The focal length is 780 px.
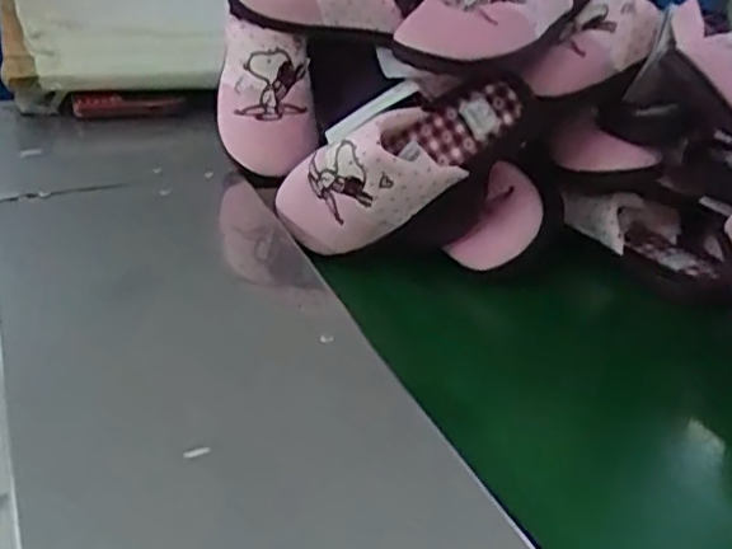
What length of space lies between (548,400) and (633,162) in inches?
9.41

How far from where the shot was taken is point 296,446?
0.466 meters

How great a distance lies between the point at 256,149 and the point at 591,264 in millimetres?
352

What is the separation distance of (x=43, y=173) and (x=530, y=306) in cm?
55.7

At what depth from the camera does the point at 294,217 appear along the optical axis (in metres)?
0.732

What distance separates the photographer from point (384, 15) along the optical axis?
0.702m

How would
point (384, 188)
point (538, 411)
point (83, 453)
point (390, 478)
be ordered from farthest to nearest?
point (538, 411)
point (384, 188)
point (83, 453)
point (390, 478)

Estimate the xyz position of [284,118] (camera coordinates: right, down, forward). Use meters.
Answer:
(-0.080, -0.152, 0.756)

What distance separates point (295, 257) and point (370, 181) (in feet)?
0.303

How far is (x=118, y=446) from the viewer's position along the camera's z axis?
1.640 ft

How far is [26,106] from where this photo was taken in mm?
875

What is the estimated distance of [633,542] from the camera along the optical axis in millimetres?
726

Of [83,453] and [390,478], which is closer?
[390,478]

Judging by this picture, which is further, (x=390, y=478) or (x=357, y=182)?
(x=357, y=182)

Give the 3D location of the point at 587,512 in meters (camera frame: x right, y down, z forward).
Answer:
(0.213, 0.229, 0.747)

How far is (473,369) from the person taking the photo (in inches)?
28.78

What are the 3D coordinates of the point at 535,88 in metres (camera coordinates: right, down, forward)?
(0.159, -0.174, 0.726)

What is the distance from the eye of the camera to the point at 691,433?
2.247 feet

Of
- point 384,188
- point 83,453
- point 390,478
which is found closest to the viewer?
point 390,478

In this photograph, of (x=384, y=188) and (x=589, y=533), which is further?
(x=589, y=533)

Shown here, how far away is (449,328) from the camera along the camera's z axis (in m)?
0.728

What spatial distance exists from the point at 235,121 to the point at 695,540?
0.582 metres

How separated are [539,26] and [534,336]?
288 millimetres
